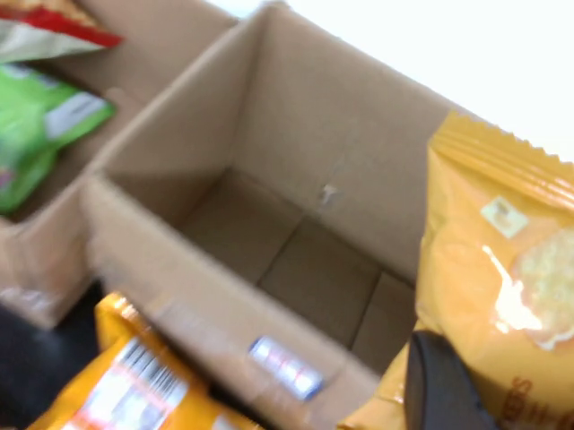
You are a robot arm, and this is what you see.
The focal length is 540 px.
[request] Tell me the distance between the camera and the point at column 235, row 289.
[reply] 254 millimeters
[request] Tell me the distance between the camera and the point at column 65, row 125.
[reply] 434 millimeters
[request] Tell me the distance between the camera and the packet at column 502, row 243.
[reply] 101 millimeters
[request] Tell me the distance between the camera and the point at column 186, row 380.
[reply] 349 millimeters
